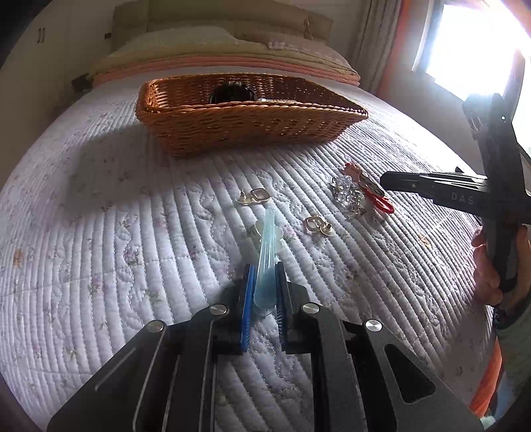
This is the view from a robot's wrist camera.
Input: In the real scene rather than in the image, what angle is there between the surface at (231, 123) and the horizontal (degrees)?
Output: 56°.
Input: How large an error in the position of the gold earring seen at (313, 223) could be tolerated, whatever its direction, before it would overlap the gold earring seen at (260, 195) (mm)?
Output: 34 mm.
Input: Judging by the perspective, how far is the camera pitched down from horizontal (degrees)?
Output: 46°.
